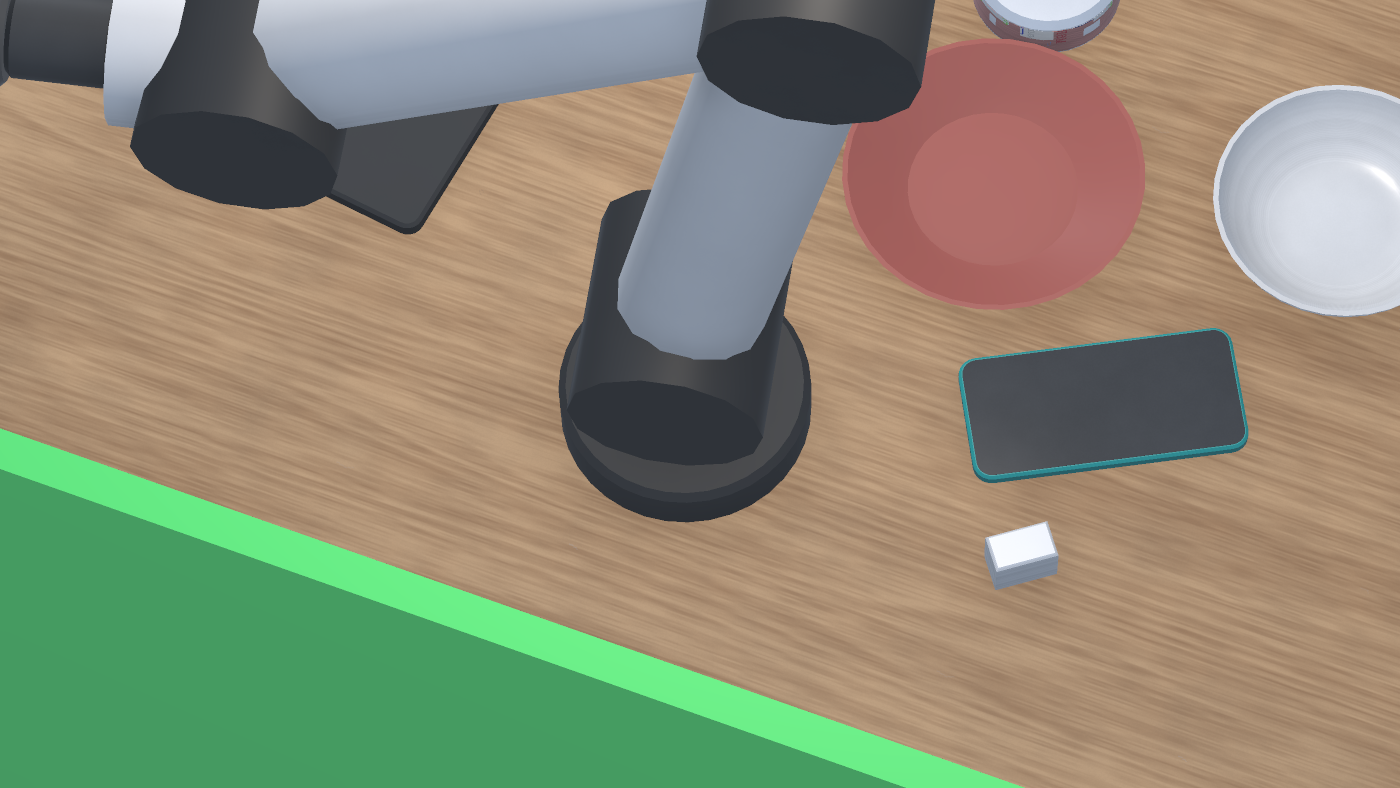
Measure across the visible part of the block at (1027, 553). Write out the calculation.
True span ≈ 3.8 cm
Edge pixels: (987, 564), (1055, 546)
Apparent span = √((1055 − 987)² + (564 − 546)²) = 70 px
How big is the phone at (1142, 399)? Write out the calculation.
True span ≈ 15.3 cm
Edge pixels: (965, 423), (1240, 387)
Apparent span = √((1240 − 965)² + (423 − 387)²) = 277 px
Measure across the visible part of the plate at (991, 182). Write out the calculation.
True span ≈ 16.6 cm
Edge pixels: (895, 275), (1100, 79)
Apparent span = √((1100 − 895)² + (275 − 79)²) = 284 px
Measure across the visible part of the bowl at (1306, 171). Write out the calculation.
True span ≈ 12.9 cm
Edge pixels: (1306, 89), (1306, 310)
Apparent span = 310 − 89 = 221 px
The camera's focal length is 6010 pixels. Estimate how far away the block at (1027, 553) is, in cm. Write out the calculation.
Depth = focal length × true span ÷ apparent span = 6010 × 3.8 ÷ 70 = 326.3 cm
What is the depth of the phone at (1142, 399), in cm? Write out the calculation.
Depth = focal length × true span ÷ apparent span = 6010 × 15.3 ÷ 277 = 332.0 cm
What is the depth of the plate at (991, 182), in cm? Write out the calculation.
Depth = focal length × true span ÷ apparent span = 6010 × 16.6 ÷ 284 = 351.3 cm
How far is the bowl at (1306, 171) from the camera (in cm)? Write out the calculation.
Depth = focal length × true span ÷ apparent span = 6010 × 12.9 ÷ 221 = 350.8 cm
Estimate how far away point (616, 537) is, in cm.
328.0
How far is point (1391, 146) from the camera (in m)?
3.354
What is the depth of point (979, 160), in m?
3.365
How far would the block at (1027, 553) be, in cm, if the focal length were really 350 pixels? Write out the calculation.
Depth = focal length × true span ÷ apparent span = 350 × 3.8 ÷ 70 = 19.0 cm
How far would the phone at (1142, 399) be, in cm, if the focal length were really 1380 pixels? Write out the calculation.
Depth = focal length × true span ÷ apparent span = 1380 × 15.3 ÷ 277 = 76.2 cm
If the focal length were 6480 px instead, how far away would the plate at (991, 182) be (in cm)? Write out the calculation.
Depth = focal length × true span ÷ apparent span = 6480 × 16.6 ÷ 284 = 378.8 cm
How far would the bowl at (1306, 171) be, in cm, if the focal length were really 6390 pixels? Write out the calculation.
Depth = focal length × true span ÷ apparent span = 6390 × 12.9 ÷ 221 = 373.0 cm
